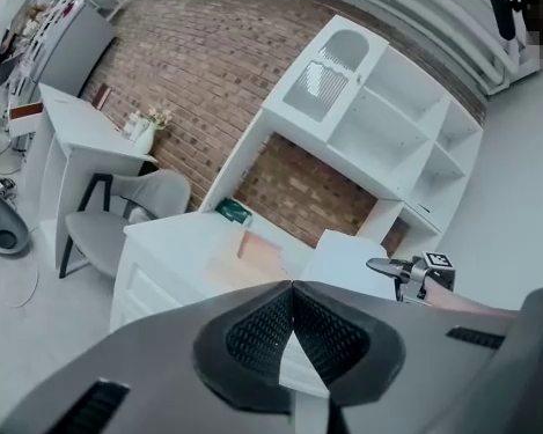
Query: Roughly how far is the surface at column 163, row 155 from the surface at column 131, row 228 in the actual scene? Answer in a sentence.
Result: They're about 33.4 in apart.
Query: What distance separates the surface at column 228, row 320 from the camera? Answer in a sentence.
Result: That's 2.7 in.
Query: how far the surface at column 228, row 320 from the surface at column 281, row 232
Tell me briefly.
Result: 34.3 in or so.
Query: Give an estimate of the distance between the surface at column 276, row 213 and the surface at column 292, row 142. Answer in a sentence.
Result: I get 16.4 in.
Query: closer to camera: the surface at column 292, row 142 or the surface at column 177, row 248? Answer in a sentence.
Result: The surface at column 177, row 248 is closer.
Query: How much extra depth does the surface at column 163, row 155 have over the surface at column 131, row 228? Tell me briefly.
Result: Around 25.2 in deeper.
